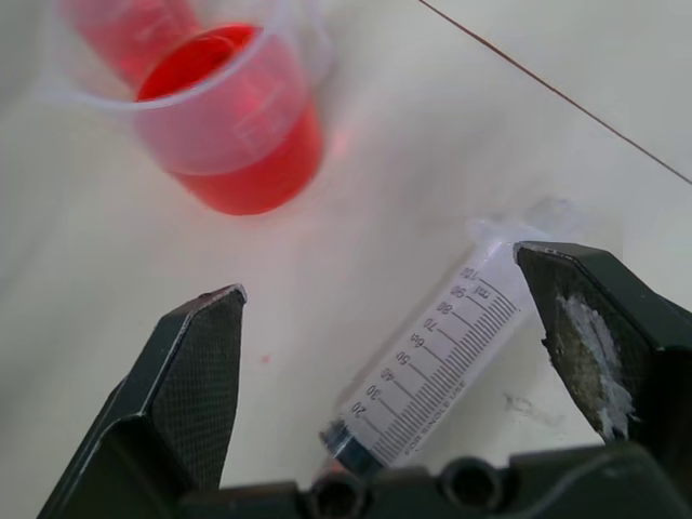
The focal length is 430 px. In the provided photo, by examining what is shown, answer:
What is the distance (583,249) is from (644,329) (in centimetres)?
2.4

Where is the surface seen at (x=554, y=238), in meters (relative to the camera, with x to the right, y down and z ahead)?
(0.102, -0.010, 0.204)

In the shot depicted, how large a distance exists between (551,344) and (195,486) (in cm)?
7.1

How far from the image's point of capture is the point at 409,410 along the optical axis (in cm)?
18.2

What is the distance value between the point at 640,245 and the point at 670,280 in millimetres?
20

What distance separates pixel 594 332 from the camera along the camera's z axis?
0.070 metres

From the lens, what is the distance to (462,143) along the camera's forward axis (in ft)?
0.740

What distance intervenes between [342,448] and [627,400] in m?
0.136

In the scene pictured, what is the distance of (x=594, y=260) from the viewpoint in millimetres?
74

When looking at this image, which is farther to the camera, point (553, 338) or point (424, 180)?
point (424, 180)

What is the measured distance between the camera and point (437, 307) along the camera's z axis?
0.195 metres

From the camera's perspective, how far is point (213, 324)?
8.3cm

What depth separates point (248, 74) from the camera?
0.149 m

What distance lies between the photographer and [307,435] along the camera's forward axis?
18.2cm

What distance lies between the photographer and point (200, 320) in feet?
0.254

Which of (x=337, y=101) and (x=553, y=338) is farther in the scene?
(x=337, y=101)

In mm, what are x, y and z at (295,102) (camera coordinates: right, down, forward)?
(-20, -68, 186)

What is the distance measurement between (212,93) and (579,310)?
0.130 m

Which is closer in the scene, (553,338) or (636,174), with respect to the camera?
(553,338)

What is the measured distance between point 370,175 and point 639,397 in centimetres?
17.6

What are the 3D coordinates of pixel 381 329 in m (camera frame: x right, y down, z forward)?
(0.018, 0.032, 0.195)
